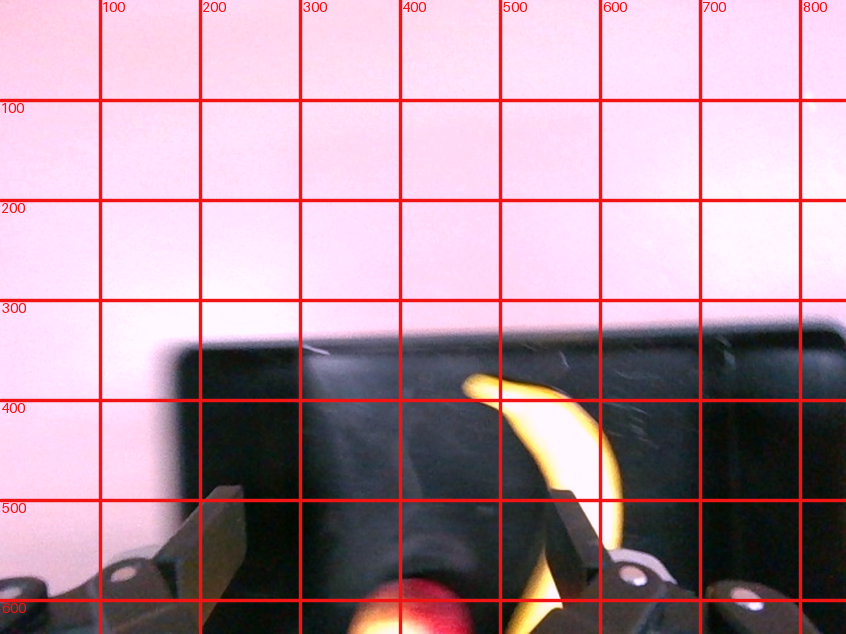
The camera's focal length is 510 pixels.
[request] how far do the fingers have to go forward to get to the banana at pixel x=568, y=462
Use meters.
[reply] 0.137 m
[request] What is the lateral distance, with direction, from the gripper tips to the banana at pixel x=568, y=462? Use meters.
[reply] Right 0.093 m
